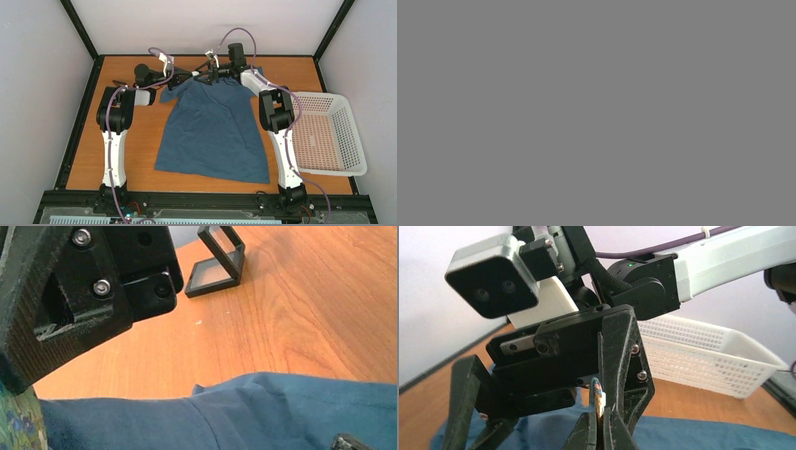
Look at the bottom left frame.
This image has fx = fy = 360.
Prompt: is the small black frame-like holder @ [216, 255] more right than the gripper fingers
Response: Yes.

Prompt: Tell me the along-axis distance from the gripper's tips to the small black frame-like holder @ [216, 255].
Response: 31.5 centimeters in the pointing direction.

